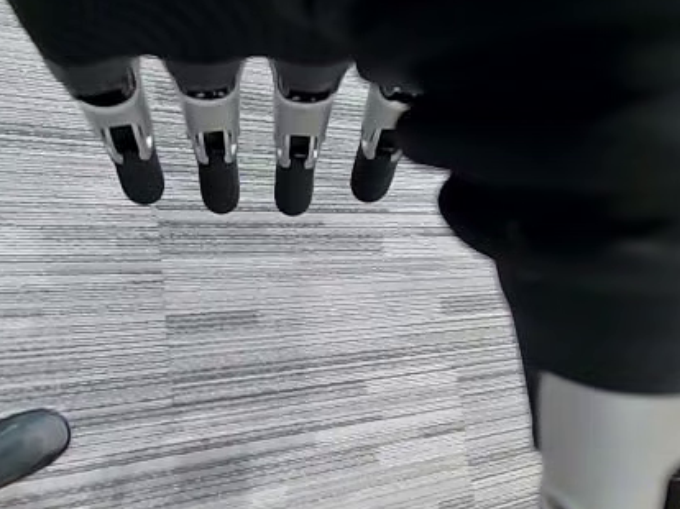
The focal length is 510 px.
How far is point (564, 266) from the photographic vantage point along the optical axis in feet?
0.212

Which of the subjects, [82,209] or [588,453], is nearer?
[588,453]

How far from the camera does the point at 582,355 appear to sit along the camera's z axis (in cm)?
7.0

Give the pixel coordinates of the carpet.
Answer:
(248, 391)

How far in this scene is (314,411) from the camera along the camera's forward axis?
28.77 inches

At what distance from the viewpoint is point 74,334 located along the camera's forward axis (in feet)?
1.917

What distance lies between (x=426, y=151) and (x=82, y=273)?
24.47 inches

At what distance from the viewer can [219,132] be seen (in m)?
0.163

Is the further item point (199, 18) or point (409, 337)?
point (409, 337)

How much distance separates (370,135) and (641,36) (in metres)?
0.105

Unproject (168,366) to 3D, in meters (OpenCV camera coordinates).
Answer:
(-0.226, 0.147, 0.646)

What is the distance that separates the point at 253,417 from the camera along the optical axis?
2.243 feet

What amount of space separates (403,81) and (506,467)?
951 mm

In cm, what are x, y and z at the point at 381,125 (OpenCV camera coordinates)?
(1.1, -3.5, 14.8)

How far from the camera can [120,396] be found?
59.6 cm

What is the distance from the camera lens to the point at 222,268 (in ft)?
2.328

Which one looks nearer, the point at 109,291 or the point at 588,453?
the point at 588,453

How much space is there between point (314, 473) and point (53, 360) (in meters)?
0.386
